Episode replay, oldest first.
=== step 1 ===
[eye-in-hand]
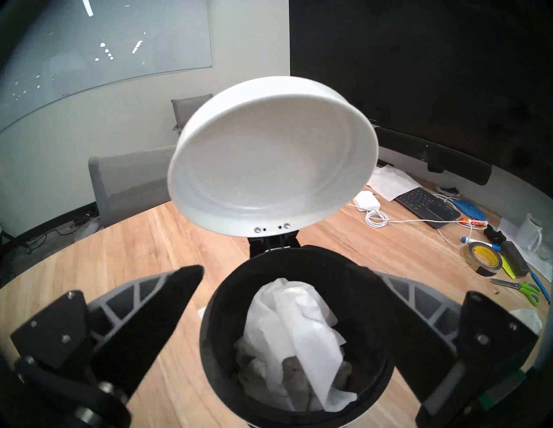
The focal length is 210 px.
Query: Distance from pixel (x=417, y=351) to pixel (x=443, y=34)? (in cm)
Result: 88.0 cm
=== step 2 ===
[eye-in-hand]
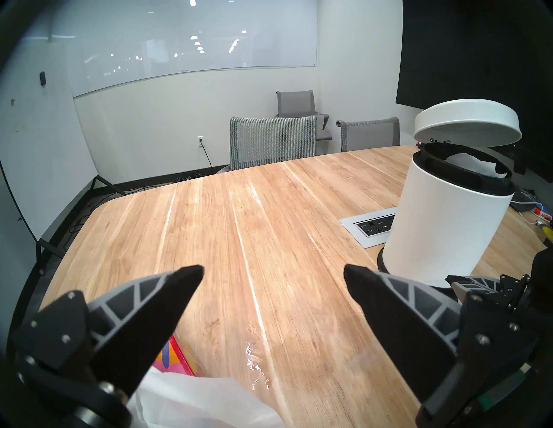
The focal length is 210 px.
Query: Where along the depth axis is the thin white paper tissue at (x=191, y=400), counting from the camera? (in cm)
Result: 13.1 cm
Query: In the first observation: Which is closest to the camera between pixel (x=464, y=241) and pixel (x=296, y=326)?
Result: pixel (x=296, y=326)
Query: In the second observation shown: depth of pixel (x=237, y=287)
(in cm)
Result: 40.4 cm
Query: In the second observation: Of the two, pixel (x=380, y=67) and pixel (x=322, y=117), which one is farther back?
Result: pixel (x=322, y=117)
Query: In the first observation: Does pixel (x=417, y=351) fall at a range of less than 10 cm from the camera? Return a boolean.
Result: true
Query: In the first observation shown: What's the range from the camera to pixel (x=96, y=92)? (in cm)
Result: 159.5 cm
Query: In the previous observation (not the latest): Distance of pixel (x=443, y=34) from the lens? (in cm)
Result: 47.8 cm
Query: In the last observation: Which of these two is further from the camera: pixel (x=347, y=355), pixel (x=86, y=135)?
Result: pixel (x=86, y=135)
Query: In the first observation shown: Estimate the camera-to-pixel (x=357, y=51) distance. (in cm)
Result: 76.0 cm
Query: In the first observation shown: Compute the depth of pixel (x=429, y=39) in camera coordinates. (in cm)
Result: 52.4 cm
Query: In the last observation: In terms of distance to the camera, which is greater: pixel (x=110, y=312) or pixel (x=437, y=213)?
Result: pixel (x=437, y=213)
